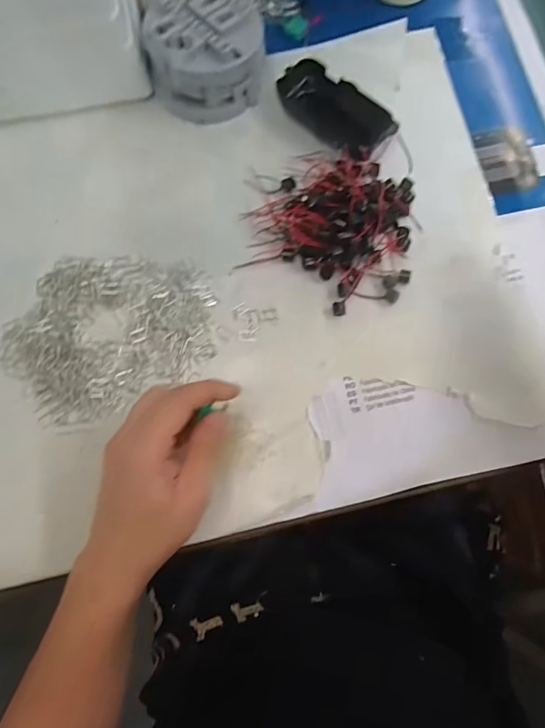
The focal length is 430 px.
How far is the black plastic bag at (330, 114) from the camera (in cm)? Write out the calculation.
Opposite edges: (284, 71), (380, 146)
True size ≈ 11.4 cm
Size in the image = √((380 − 284)² + (146 − 71)²) = 122 px
Distance from the camera = focal length × true size ÷ size in the image = 430 × 11.4 ÷ 122 = 40.2 cm
